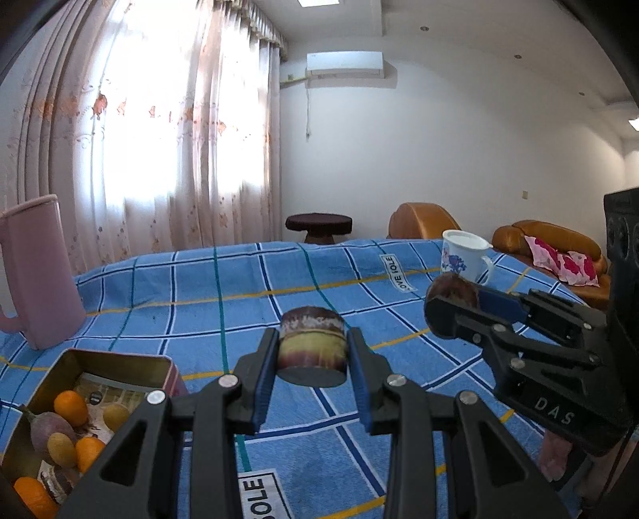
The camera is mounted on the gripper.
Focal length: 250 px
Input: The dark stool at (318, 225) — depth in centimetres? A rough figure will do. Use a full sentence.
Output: From the lens, the dark stool at (318, 225) is about 203 centimetres away.
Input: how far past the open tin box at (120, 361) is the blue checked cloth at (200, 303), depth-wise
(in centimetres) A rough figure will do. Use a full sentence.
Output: The distance from the camera to the blue checked cloth at (200, 303) exceeds that to the open tin box at (120, 361) by 18 centimetres.
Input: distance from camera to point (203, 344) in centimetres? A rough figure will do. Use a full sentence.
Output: Relative to the camera, point (203, 344) sits at a depth of 26 centimetres.
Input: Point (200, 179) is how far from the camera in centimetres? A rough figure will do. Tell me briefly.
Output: Point (200, 179) is at a depth of 131 centimetres.
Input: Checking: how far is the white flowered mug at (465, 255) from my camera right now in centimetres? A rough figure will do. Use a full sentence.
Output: In camera coordinates, the white flowered mug at (465, 255) has a depth of 37 centimetres.
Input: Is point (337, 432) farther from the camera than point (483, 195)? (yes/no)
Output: No
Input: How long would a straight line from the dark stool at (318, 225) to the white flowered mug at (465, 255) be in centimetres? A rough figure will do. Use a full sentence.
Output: The distance separating the dark stool at (318, 225) and the white flowered mug at (465, 255) is roughly 171 centimetres.
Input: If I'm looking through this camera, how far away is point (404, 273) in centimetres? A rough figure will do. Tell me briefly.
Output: Point (404, 273) sits 44 centimetres from the camera.
